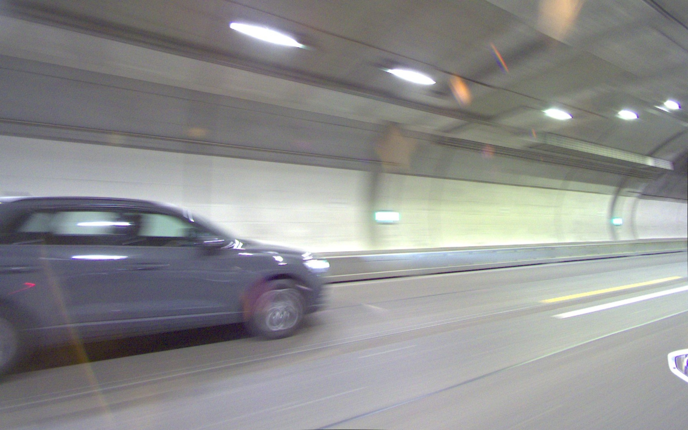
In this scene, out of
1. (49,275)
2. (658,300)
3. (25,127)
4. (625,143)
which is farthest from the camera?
(625,143)

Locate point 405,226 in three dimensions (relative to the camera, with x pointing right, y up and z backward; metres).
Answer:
(2.49, -0.37, -14.83)

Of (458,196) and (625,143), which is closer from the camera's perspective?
(458,196)

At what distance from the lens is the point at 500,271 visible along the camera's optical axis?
995 centimetres

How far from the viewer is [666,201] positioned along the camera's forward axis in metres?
29.6

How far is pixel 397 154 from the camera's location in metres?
13.9

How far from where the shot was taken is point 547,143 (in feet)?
54.3

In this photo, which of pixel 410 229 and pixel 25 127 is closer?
pixel 25 127

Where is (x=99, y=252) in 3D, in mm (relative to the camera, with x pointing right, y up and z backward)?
(-2436, -328, -3469)

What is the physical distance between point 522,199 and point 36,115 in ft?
65.3

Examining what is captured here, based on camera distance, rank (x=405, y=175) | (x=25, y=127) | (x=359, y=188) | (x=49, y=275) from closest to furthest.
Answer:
(x=49, y=275)
(x=25, y=127)
(x=359, y=188)
(x=405, y=175)

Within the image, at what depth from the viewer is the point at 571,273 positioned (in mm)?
9679

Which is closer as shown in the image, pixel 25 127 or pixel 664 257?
pixel 25 127

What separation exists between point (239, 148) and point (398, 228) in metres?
7.04

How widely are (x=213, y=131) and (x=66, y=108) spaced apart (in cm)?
340

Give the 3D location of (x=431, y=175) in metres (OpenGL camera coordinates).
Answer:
(3.67, 1.75, -15.22)

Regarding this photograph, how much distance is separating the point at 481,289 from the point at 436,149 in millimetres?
8455

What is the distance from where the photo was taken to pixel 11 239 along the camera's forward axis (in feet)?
9.89

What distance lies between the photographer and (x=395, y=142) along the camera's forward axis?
530 inches

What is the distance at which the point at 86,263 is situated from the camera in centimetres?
319

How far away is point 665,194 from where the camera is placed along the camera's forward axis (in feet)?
95.2

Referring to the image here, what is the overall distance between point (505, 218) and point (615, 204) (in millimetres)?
11890

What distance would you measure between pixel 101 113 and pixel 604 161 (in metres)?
24.4
